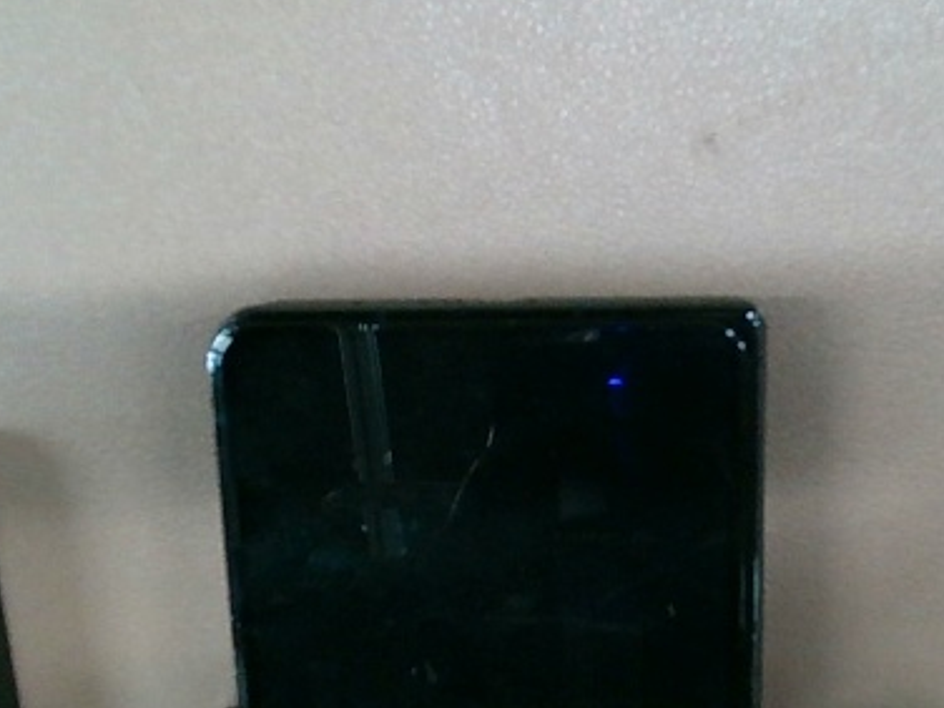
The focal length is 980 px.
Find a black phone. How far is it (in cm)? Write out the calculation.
Location: (493, 503)
Opposite edges: (234, 635), (756, 635)
Size in pixels = 756 - 234 = 522 px
Actual size: about 6.8 cm
Depth = focal length * actual size / size in pixels = 980 * 6.8 / 522 = 12.8 cm
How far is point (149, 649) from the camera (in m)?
0.143
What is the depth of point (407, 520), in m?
0.124
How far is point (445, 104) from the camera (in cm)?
12.6
